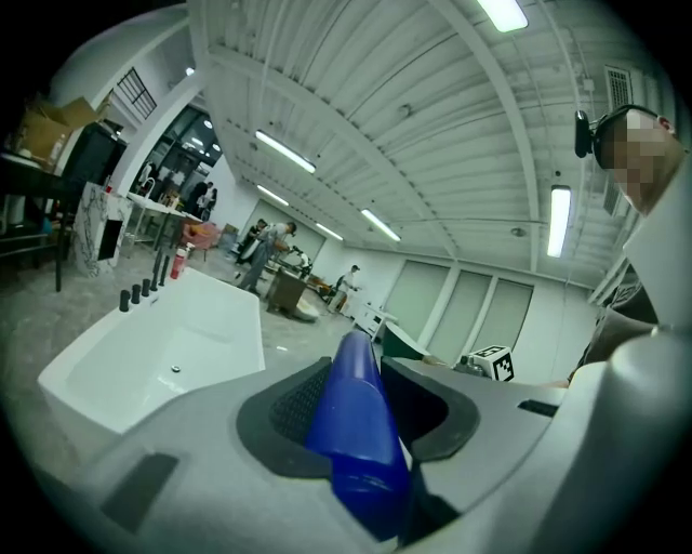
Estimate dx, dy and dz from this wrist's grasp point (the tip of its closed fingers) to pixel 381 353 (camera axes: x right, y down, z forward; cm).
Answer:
(68.5, 169.8, 342.6)

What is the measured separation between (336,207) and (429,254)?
289.8cm

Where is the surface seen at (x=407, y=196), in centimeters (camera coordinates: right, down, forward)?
(89.6, -129.5, 238.8)

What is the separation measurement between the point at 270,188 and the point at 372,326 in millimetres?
5492

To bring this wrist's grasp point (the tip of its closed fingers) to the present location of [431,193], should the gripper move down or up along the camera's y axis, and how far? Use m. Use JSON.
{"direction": "up", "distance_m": 1.374}

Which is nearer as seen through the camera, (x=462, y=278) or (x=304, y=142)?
(x=304, y=142)

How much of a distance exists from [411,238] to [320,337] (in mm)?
3363

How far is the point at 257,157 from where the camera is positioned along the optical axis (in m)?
3.356

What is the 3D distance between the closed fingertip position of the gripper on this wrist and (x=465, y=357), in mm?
293

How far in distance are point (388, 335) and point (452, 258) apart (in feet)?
7.644

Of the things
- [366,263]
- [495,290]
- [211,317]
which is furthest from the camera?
[366,263]

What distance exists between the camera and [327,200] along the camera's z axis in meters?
4.327

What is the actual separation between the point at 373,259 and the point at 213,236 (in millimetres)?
4580

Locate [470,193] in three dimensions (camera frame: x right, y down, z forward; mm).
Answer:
(1628, -1146, 1789)

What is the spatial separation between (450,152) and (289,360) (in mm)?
3013

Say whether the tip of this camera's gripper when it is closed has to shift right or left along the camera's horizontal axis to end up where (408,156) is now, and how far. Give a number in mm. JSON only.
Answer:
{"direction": "right", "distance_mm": 741}

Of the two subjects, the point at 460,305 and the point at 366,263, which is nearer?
the point at 460,305

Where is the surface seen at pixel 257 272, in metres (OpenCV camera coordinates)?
(-1.712, -0.095, 2.774)

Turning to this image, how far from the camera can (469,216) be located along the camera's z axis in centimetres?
223.6

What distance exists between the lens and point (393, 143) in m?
1.702

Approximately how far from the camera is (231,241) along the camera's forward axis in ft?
17.733

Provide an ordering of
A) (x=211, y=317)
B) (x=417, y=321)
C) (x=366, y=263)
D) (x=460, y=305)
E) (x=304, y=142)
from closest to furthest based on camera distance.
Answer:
(x=211, y=317) → (x=304, y=142) → (x=460, y=305) → (x=417, y=321) → (x=366, y=263)

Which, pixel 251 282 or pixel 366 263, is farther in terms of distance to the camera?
pixel 366 263

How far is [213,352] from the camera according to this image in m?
1.008

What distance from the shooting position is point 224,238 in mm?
5189

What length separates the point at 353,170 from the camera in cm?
265.2

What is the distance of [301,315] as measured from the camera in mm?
3137
